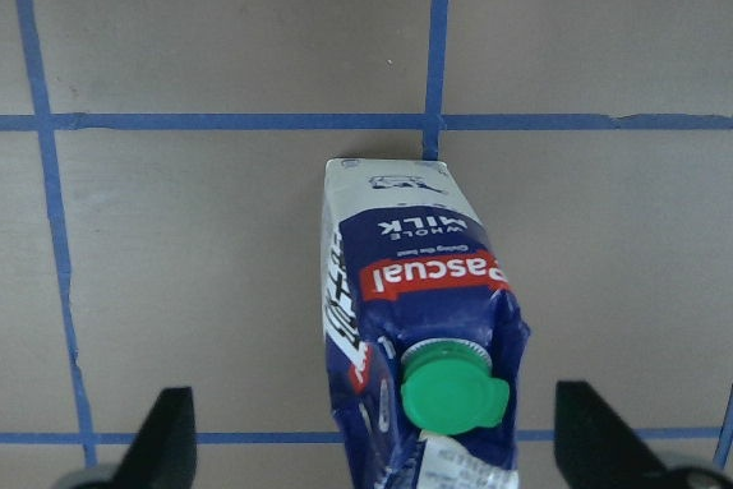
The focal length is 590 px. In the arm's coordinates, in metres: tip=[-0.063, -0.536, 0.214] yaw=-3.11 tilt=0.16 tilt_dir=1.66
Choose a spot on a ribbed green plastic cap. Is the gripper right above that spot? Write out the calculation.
Ribbed green plastic cap: at (450, 392)
Spot straight below the gripper: (360, 317)
Gap right in the picture: about 0.029 m
Gap up in the picture: about -0.022 m
Picture right, in the arm's axes = (cos(yaw), sin(yaw)) = (cos(-3.11), sin(-3.11)) = (-1.000, -0.032)
Picture up, in the arm's axes = (-sin(yaw), cos(yaw)) = (0.032, -1.000)
Move = gap right * picture right + gap up * picture up = 0.029 * (-1.000, -0.032) + (-0.022) * (0.032, -1.000) = (-0.030, 0.021) m
Target = tip + move = (-0.063, -0.536) + (-0.030, 0.021) = (-0.093, -0.515) m
Distance to move = sqrt((-0.030)^2 + 0.021^2) = 0.037 m
Lined up (within 0.02 m)? 0.037 >= 0.02, so no
